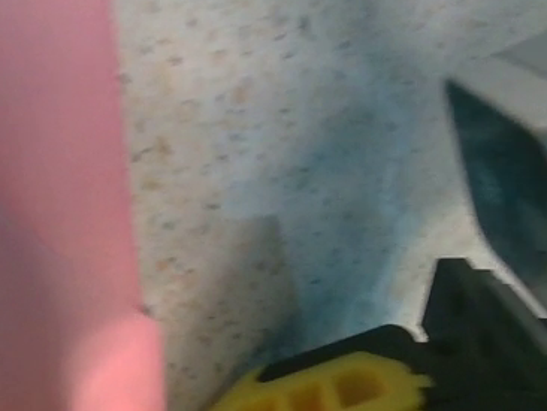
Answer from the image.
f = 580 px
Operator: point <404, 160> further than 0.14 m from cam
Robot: Yes
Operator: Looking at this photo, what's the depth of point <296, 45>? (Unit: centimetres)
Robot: 14 cm
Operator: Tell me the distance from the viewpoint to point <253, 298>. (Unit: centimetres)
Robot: 14 cm
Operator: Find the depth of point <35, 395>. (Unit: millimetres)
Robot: 97 mm
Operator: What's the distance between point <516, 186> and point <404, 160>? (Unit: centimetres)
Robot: 10 cm
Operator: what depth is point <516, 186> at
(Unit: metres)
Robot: 0.10 m
